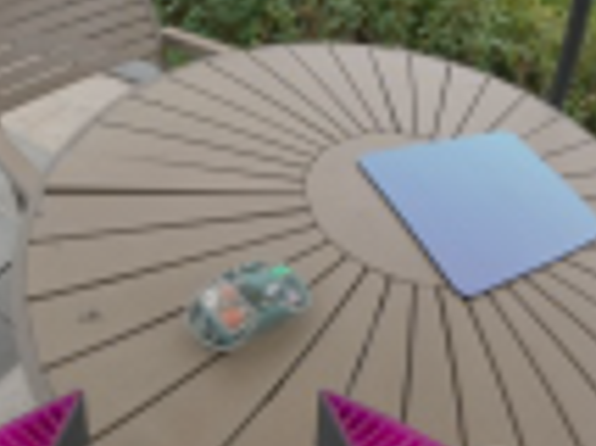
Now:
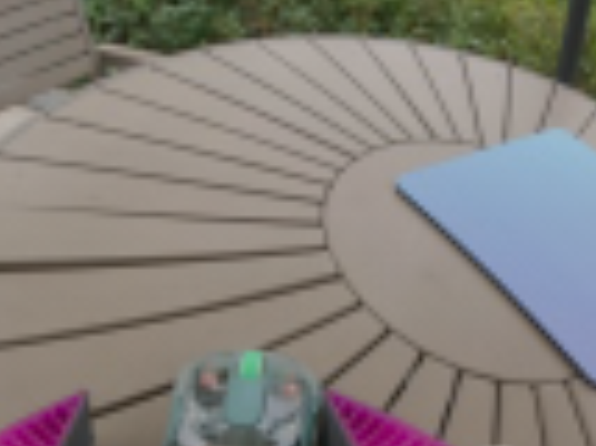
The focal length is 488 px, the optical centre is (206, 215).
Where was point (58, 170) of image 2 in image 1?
[141, 136]
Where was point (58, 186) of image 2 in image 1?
[142, 147]
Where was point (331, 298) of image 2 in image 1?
[299, 222]
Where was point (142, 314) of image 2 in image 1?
[191, 222]
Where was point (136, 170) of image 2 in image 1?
[192, 140]
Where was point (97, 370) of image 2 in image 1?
[165, 248]
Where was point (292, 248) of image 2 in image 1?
[282, 193]
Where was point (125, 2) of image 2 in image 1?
out of view
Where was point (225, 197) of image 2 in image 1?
[247, 161]
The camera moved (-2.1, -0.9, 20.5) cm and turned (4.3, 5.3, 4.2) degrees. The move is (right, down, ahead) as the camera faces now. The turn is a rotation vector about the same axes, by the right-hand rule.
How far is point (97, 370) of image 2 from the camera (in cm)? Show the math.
In image 1: (165, 248)
Lens distortion: too large to triangulate
Estimated depth ≈ 22.3 cm
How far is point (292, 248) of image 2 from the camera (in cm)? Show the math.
In image 1: (282, 193)
Lens distortion: small
With the camera's turn undone = (282, 193) rotated by (-4.3, -5.3, -4.2) degrees = (236, 226)
Shift in x = 236 − 292 = -56 px
Pixels from centre = 236 − 206 = 30 px
Depth = (focal length × move right − pixels from centre × move ahead) / shift = (488 × (-2.1) − 30 × 20.5) / (-56) = (-1024.8 − 615) / (-56) = -1639.8 / (-56) = 29.3 cm
